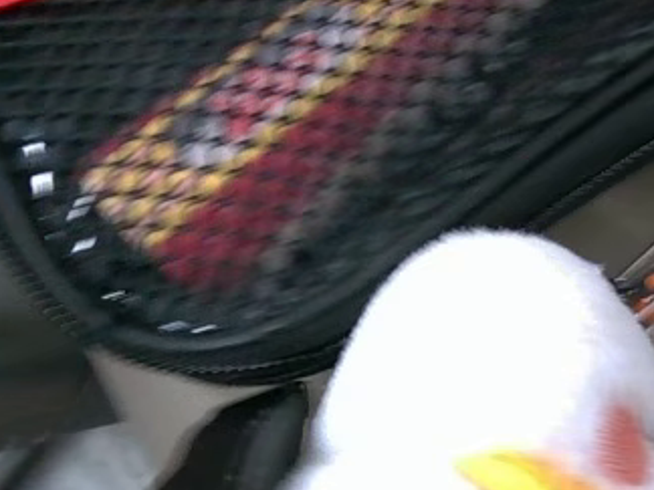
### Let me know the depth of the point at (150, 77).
12.5 cm

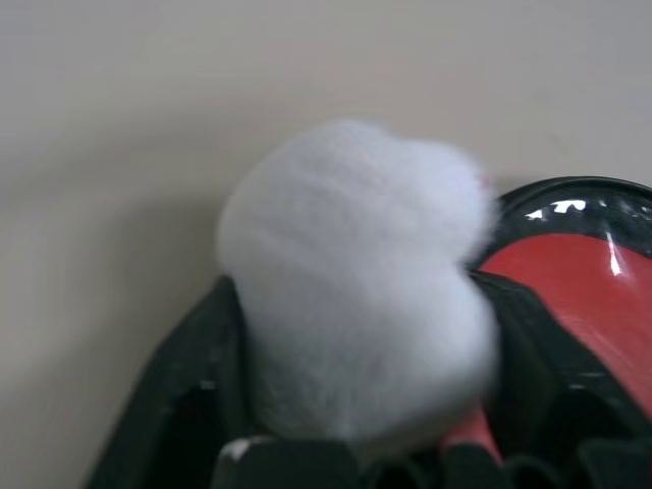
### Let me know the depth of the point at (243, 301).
8.0 cm

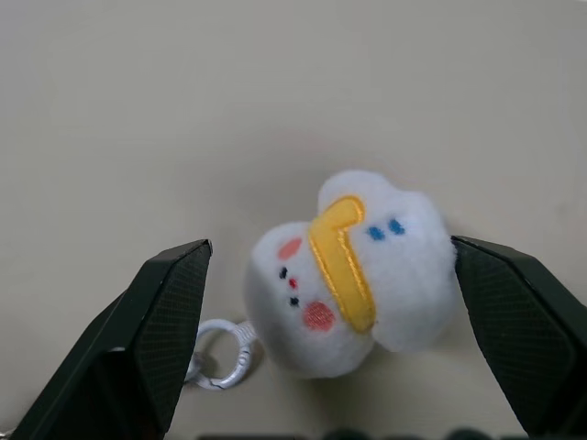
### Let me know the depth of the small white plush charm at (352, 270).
9.0 cm

